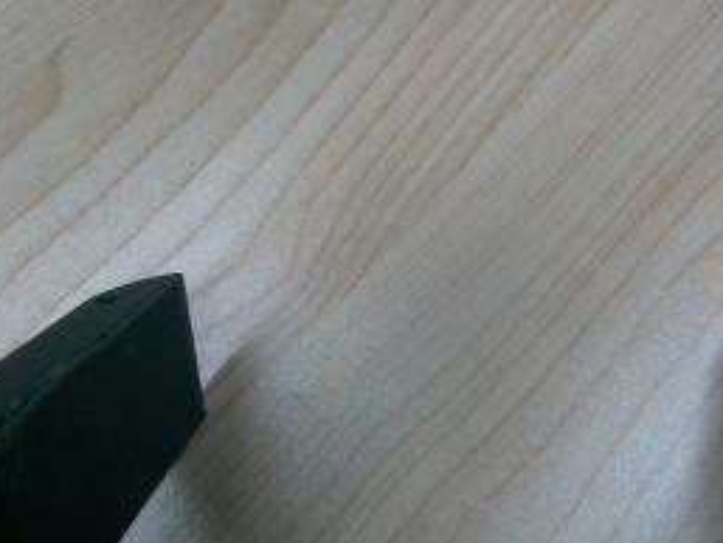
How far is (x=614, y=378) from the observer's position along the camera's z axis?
0.306ft

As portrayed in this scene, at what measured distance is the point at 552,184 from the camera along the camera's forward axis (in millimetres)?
110

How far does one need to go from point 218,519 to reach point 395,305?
0.043m

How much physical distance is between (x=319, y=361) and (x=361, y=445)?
0.61 inches

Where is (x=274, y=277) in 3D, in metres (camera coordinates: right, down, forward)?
(-0.015, 0.001, 0.109)

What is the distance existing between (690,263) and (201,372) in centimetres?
8.5

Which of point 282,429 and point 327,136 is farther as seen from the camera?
point 327,136

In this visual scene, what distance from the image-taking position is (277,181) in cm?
11.8

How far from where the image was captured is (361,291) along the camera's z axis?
0.106 meters

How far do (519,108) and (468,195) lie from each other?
0.075ft

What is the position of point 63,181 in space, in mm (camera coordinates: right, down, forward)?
(-55, -17, 123)

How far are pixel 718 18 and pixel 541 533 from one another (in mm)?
112

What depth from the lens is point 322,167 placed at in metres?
0.118

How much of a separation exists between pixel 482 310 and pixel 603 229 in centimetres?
2.7

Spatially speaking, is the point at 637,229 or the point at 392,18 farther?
the point at 392,18

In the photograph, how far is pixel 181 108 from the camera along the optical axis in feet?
0.420

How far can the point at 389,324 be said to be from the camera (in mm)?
103

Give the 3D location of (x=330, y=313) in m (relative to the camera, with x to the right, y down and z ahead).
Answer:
(-0.005, 0.007, 0.105)

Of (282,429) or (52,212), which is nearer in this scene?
(282,429)

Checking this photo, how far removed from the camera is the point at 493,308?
101 mm

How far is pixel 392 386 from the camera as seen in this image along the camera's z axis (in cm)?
9.8
